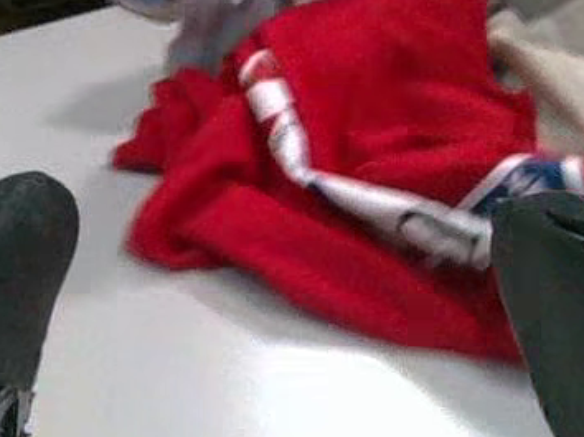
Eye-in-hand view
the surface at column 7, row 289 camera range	7.4 centimeters
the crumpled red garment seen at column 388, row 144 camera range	34.9 centimeters
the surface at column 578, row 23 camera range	50.8 centimeters
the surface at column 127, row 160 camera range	43.5 centimeters
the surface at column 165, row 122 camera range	41.9 centimeters
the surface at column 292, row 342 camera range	30.7 centimeters
